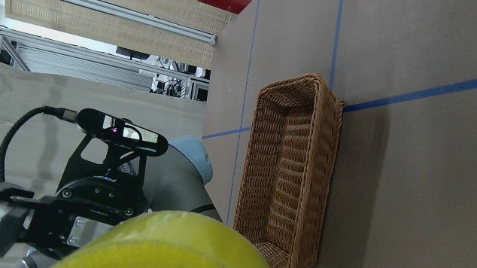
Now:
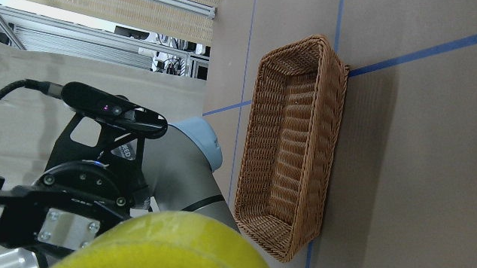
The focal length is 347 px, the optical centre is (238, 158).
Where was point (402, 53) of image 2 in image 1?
[393, 94]
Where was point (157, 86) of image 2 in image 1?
[157, 108]
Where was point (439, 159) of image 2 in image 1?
[428, 196]
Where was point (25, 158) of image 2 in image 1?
[24, 177]
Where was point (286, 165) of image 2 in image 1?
[283, 194]
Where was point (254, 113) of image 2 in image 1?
[253, 141]
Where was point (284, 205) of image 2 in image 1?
[282, 233]
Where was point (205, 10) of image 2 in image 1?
[206, 38]
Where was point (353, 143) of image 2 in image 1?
[347, 176]
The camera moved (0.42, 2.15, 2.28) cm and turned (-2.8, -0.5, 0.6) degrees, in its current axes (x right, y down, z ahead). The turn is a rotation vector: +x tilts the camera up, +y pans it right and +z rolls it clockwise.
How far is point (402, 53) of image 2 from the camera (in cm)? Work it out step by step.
In image 1: (393, 94)
Lens distortion: small
Without the rotation = (393, 94) rotated by (2.8, 0.5, -0.6) degrees = (398, 74)
Shift in y = 74 - 53 = 21 px
Pixels from centre = 74 - 158 = -84 px
Depth = (focal length · move down - pixels from centre · move ahead) / shift = (347 · 2.15 - (-84) · 2.28) / 21 = (746.05 - (-191.52)) / 21 = 937.57 / 21 = 44.6 cm
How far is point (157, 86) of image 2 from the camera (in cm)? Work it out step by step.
In image 1: (157, 108)
Lens distortion: small
Without the rotation = (157, 108) rotated by (2.8, 0.5, -0.6) degrees = (159, 92)
Shift in y = 92 - 86 = 6 px, too small to triangulate
Depth ≈ 175.3 cm
